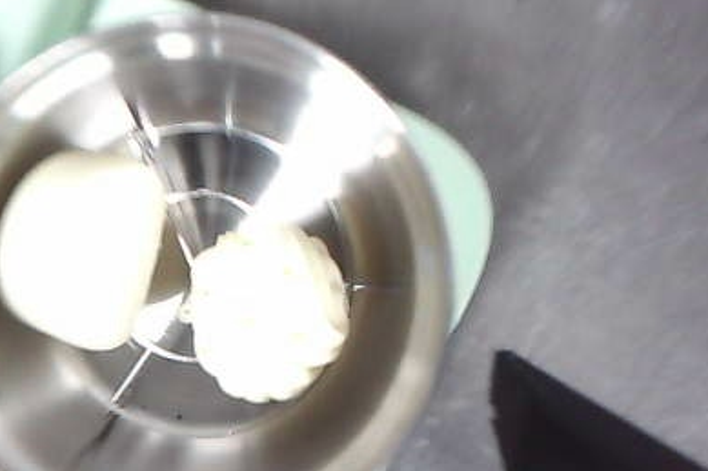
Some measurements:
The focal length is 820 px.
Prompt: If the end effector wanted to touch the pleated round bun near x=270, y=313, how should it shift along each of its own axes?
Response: right: 0.8 cm / down: 5.5 cm / forward: 11.4 cm

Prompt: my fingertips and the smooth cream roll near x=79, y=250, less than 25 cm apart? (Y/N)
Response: Y

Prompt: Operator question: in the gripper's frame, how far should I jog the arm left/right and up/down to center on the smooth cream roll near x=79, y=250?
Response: left: 5.1 cm / down: 3.9 cm

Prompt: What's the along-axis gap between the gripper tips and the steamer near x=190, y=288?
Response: ~14.4 cm

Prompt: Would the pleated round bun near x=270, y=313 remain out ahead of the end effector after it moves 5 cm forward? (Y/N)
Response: Y

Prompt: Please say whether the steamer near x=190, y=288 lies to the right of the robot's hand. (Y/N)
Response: N

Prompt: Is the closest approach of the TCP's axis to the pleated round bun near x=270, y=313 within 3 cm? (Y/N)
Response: N

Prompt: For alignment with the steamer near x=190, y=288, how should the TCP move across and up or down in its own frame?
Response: left: 1.8 cm / down: 6.2 cm

